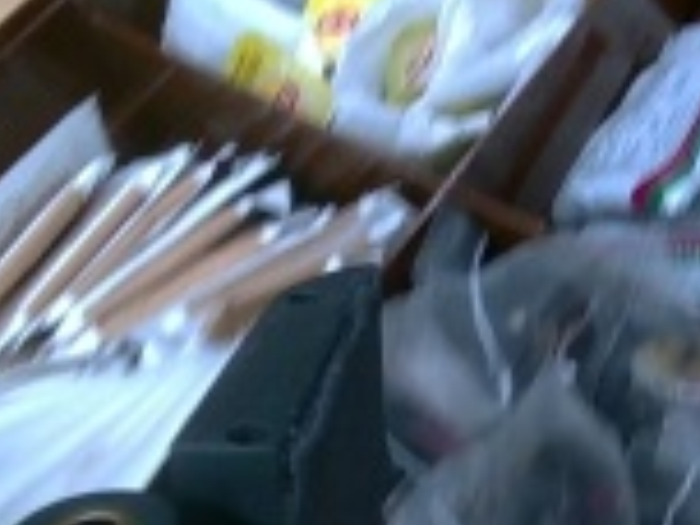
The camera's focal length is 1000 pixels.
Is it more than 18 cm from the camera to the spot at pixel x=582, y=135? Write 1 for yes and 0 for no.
1
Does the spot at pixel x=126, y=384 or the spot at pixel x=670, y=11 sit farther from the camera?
The spot at pixel x=670, y=11.
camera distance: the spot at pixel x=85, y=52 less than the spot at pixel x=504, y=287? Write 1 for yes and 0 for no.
0
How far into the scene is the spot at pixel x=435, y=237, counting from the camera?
21.6 cm.
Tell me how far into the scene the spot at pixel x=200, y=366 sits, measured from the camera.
21.2 cm.
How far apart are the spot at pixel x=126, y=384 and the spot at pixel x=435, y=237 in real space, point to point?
7.0 cm.
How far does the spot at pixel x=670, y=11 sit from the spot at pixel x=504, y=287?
12.1 cm.
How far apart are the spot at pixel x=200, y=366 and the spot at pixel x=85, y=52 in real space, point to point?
11.3 cm.
